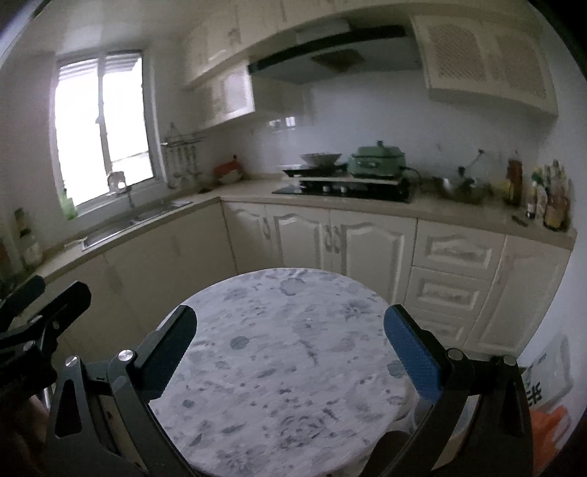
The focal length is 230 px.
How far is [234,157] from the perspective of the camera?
2066 mm

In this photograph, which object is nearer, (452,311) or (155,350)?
(155,350)

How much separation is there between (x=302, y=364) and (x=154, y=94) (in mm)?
2140

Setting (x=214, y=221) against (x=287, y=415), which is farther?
(x=214, y=221)

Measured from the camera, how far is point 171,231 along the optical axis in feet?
4.087

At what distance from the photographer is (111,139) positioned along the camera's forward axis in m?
1.295

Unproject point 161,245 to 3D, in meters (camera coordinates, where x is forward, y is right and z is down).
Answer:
(1.208, -0.754, 0.025)

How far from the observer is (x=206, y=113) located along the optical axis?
1642 mm

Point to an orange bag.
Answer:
(554, 422)

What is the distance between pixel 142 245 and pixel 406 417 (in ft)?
4.460

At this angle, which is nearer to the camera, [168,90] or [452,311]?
[452,311]

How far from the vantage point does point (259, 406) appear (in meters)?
0.292

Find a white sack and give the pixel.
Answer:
[547, 371]

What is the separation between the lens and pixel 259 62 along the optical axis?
102.3 centimetres

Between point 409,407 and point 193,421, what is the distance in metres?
0.343

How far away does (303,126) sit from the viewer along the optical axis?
152.8 cm

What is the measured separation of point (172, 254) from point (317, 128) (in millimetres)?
1296

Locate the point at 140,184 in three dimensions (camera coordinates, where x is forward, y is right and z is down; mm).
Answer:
(1550, -1223, -474)

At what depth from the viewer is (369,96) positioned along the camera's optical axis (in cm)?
116.0
